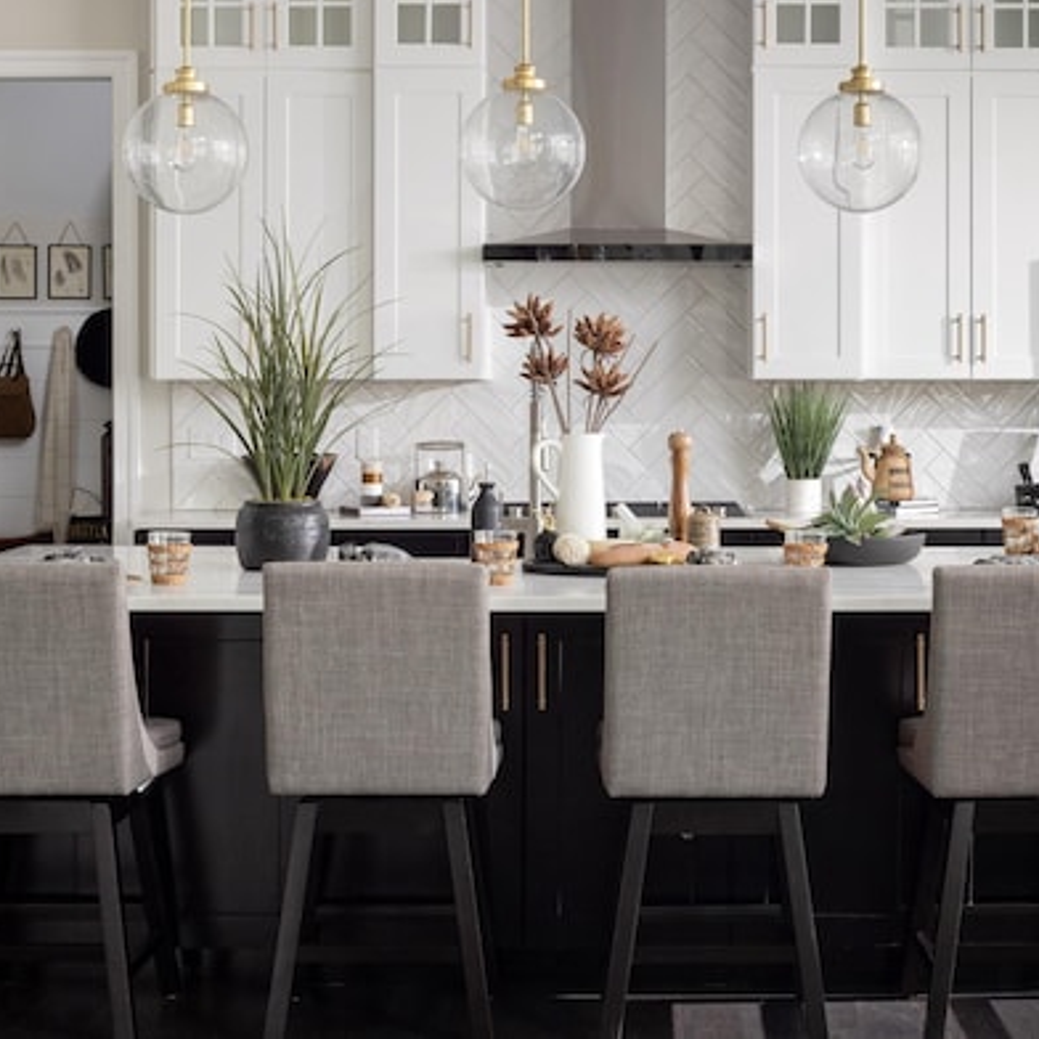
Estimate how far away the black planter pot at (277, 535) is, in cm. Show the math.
Opposite edges: (234, 535), (331, 535)
Actual size ≈ 22.1 cm
Size in the image = 331 - 234 = 97 px
Focal length ≈ 1650 px
Depth = focal length · actual size / size in the image = 1650 · 22.1 / 97 = 375.9 cm
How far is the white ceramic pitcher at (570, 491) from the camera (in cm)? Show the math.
Opposite edges: (577, 432), (581, 539)
Actual size ≈ 25.3 cm
Size in the image = √((581 - 577)² + (539 - 432)²) = 107 px
Depth = focal length · actual size / size in the image = 1650 · 25.3 / 107 = 390.1 cm
